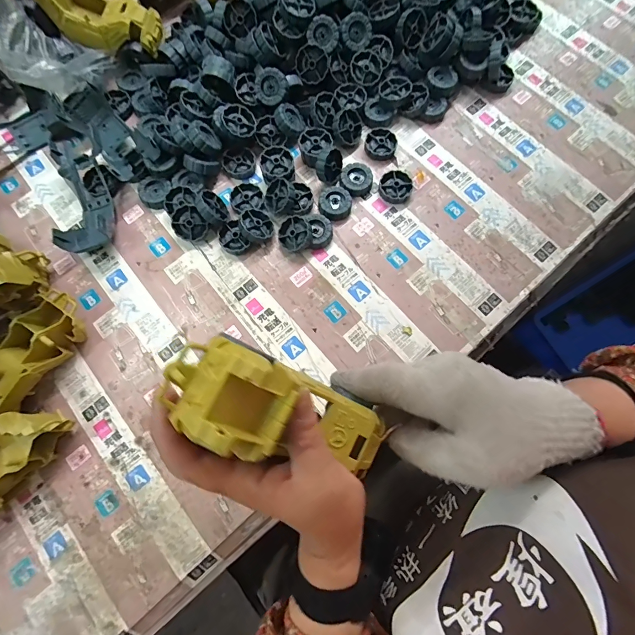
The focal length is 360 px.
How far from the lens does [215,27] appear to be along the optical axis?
17.61 inches

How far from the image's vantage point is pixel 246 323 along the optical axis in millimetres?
388

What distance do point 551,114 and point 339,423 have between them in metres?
0.478

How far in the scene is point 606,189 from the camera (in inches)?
16.83

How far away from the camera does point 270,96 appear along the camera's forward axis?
426 millimetres

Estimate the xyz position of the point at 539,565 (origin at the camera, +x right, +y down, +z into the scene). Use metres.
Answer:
(0.143, 0.159, 0.230)

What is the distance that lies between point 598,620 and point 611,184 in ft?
1.458

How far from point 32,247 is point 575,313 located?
1.260 meters

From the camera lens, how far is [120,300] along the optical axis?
0.400m

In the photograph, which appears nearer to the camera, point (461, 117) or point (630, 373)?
point (630, 373)

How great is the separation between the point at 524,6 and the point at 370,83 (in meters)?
0.233

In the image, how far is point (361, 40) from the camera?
436 mm

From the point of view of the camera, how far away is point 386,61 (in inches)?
17.73

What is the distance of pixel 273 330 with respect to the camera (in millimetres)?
387

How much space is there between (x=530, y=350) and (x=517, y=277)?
687 mm

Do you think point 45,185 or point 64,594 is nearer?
point 64,594

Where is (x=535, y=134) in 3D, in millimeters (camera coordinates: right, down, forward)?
(273, -229, 449)

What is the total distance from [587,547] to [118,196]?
1.745ft

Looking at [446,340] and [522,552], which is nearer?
[522,552]

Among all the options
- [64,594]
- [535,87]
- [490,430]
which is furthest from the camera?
[535,87]

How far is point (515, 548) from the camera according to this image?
249 mm

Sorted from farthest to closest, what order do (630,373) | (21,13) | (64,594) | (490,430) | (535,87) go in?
(535,87), (21,13), (64,594), (630,373), (490,430)

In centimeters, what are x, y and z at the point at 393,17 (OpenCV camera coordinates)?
(9.4, -37.0, 44.2)
